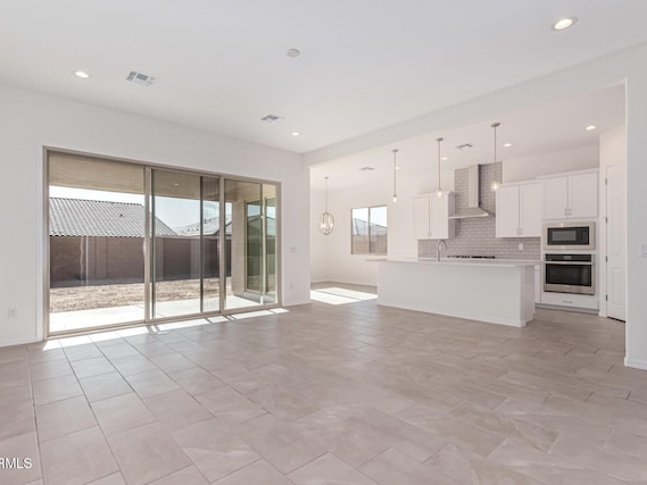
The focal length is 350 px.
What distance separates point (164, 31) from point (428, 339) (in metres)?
4.20

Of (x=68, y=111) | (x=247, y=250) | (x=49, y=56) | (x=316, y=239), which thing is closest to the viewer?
(x=49, y=56)

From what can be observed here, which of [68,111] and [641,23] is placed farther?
[68,111]

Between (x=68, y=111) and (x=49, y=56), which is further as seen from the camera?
(x=68, y=111)

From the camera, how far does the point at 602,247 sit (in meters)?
5.79

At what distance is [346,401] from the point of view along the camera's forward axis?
2.54 meters

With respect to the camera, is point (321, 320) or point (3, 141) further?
point (321, 320)

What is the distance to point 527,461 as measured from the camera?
185 centimetres

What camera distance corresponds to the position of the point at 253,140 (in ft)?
19.7

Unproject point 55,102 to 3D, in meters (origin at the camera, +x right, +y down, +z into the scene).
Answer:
(-3.28, -1.71, 4.15)

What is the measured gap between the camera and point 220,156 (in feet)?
18.7

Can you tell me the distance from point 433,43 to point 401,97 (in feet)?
3.64

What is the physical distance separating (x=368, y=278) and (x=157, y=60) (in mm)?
7790

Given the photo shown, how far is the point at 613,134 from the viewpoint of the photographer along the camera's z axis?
214 inches

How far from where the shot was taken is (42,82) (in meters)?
3.79

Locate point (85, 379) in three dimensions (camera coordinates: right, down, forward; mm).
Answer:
(-2039, 1180, 2922)

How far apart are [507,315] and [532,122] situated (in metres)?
2.79

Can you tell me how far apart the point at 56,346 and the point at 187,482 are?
3.22m

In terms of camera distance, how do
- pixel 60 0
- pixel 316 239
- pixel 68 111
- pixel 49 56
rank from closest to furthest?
1. pixel 60 0
2. pixel 49 56
3. pixel 68 111
4. pixel 316 239

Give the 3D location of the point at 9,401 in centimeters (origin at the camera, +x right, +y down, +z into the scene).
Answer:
(-232, 118, 250)

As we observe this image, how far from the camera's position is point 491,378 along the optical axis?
3.01 meters

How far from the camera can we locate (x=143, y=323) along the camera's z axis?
4.93m

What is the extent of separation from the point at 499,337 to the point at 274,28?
420 centimetres
